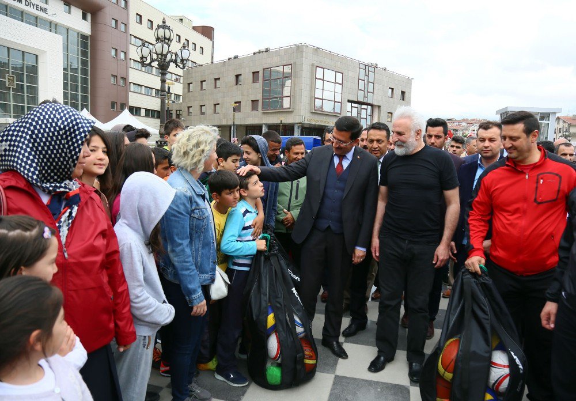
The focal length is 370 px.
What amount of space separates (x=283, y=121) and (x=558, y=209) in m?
33.0

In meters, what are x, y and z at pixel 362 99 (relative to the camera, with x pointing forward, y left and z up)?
(37.88, -7.51, 10.19)

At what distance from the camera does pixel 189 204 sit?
7.55 feet

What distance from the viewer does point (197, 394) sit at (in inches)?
101

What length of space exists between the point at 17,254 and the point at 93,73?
1563 inches

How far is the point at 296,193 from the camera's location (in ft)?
13.8

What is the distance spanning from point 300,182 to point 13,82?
26.6 meters

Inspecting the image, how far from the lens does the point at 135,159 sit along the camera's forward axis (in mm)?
2443

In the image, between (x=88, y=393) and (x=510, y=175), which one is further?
(x=510, y=175)

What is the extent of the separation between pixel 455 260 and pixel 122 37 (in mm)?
41236

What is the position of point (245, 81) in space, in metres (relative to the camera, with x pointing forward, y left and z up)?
(37.16, 4.21, 11.83)

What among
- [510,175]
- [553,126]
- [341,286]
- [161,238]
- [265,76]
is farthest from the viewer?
[265,76]

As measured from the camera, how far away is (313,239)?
335 centimetres

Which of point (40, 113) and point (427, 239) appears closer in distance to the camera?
point (40, 113)

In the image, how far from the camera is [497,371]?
2285 mm

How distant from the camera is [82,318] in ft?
5.26

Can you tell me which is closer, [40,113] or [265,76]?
[40,113]

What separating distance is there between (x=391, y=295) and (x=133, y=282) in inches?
82.6

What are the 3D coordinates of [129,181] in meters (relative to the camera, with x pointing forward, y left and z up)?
(2.04, 0.87, 0.11)

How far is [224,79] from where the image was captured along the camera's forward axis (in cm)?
3900

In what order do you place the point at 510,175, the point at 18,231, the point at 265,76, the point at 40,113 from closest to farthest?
1. the point at 18,231
2. the point at 40,113
3. the point at 510,175
4. the point at 265,76

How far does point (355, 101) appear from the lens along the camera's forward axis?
124ft

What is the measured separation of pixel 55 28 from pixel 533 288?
36.4m
